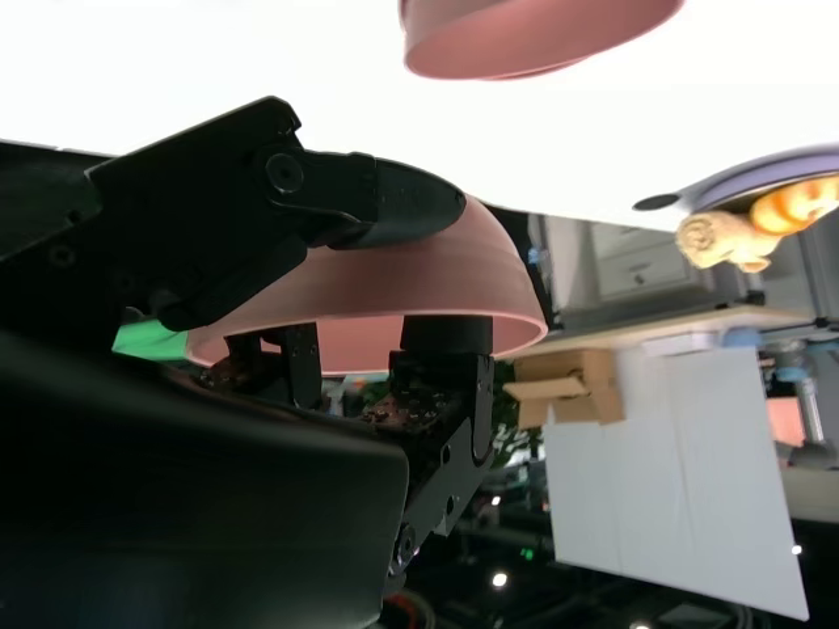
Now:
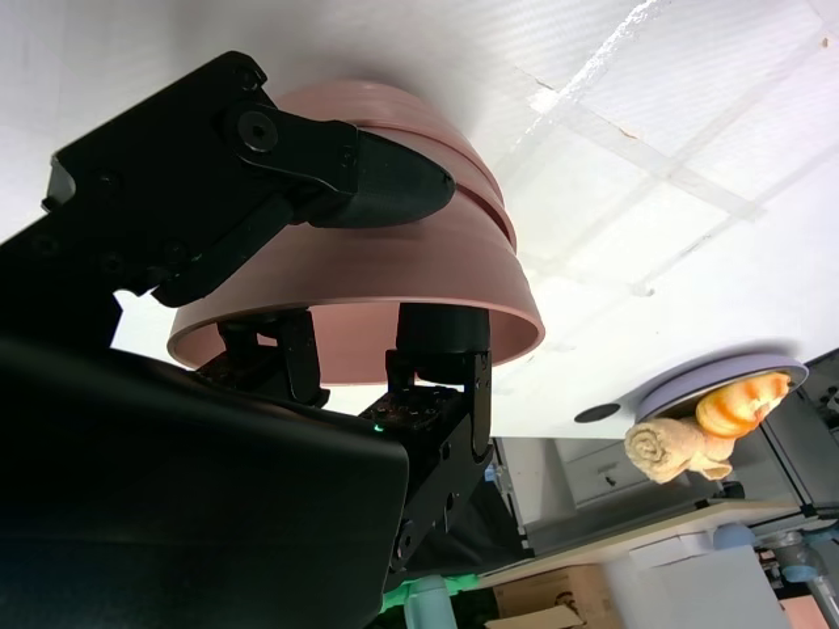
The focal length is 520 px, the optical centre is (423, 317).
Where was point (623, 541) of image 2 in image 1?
[639, 332]
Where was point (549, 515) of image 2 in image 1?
[576, 304]
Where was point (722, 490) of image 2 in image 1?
[745, 297]
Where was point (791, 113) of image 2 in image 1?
out of view
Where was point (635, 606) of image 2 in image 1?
[636, 386]
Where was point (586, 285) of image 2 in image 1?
[689, 64]
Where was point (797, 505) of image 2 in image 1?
[811, 317]
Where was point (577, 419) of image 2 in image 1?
[634, 207]
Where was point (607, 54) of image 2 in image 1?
out of view
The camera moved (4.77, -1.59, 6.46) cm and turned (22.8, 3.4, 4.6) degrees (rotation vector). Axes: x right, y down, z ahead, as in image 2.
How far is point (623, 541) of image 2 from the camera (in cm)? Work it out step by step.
Match in image 1: (639, 332)
Lens distortion: small
Without the rotation = (639, 332) rotated by (-22.8, -3.4, -4.6) degrees = (630, 532)
Parallax in y = 532 - 541 = -9 px, too small to triangulate
Estimated depth ≈ 161.1 cm
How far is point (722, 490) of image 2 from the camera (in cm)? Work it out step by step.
Match in image 1: (745, 297)
Lens distortion: small
Without the rotation = (745, 297) rotated by (-22.8, -3.4, -4.6) degrees = (726, 483)
Parallax in y = 483 - 490 = -7 px, too small to triangulate
Estimated depth ≈ 158.7 cm
